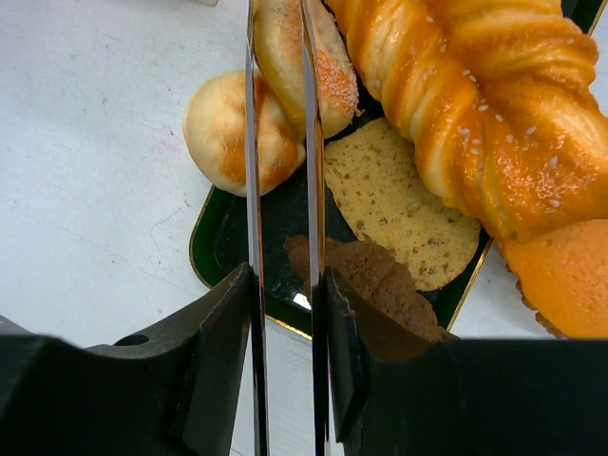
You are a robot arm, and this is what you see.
Operator: Is the point at (x=458, y=89) further back in the scene than the point at (x=294, y=149)?
Robot: No.
Operator: Quick check: how far is the point at (x=294, y=149) from the point at (x=470, y=39)?
Robot: Roughly 104 millimetres.
Operator: How far is the point at (x=181, y=237) located from the point at (x=360, y=250)?
Robot: Roughly 149 millimetres.
Operator: Given 200 millimetres, is the point at (x=208, y=309) nearer the camera than that?
Robot: Yes.
Operator: Work out whether the point at (x=470, y=39) or the point at (x=181, y=237) is the more distant one.
Robot: The point at (x=181, y=237).
Operator: So how far is the point at (x=458, y=89) from the point at (x=468, y=220)?
Robot: Roughly 81 millimetres.
Operator: Estimate the camera's range to the point at (x=360, y=250).
Robot: Roughly 210 millimetres.
